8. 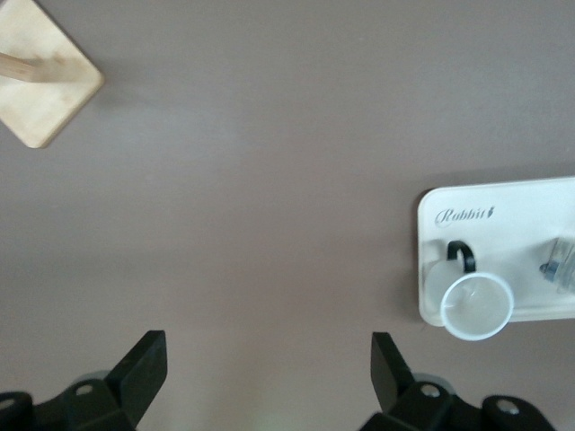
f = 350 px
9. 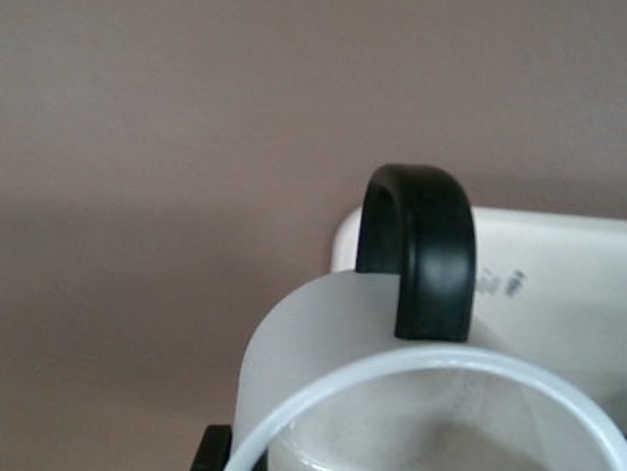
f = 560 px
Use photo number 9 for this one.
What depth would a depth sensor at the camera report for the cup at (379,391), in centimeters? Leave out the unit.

20.2

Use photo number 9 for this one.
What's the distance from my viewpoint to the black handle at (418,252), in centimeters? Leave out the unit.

11.9

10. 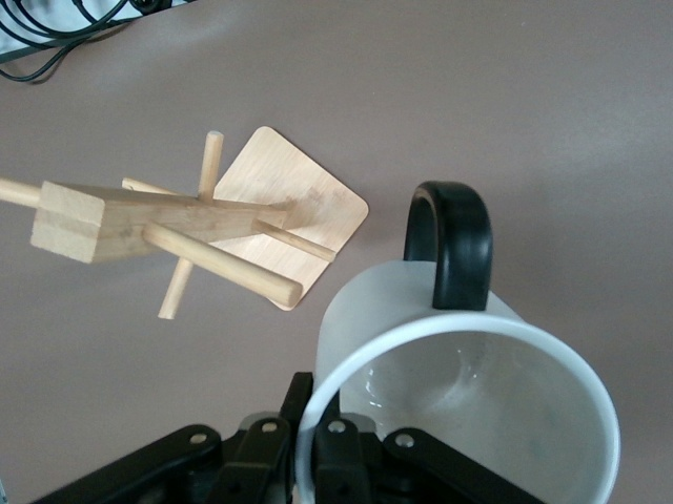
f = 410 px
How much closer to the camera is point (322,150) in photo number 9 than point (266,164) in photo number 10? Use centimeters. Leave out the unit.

11.7

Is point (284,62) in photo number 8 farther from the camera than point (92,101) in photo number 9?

Yes.

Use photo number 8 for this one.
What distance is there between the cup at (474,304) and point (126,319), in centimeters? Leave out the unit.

56.6

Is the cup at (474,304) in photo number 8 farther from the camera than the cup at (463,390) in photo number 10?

Yes.

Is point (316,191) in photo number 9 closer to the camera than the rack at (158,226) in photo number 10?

No.

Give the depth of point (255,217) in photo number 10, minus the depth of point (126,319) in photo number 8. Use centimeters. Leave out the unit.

-23.7

